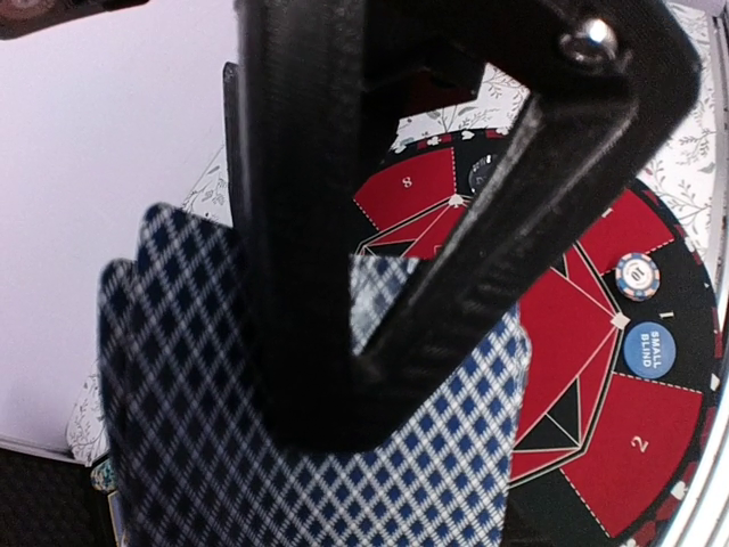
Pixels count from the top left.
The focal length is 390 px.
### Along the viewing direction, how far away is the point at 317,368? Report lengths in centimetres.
4.4 cm

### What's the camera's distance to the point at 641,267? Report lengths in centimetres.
26.8 cm

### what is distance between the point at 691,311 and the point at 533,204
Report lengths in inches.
13.3 in

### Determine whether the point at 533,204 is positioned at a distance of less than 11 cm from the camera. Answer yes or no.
yes

